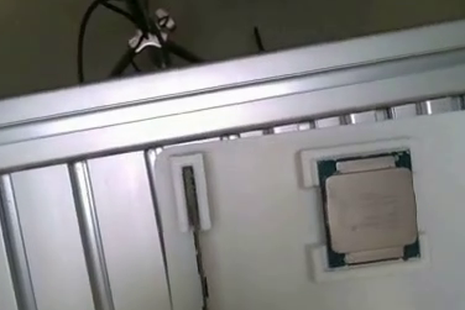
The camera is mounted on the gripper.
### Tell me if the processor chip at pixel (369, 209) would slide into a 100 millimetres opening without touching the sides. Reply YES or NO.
YES

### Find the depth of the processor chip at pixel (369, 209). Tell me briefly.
Roughly 229 millimetres from the viewpoint.

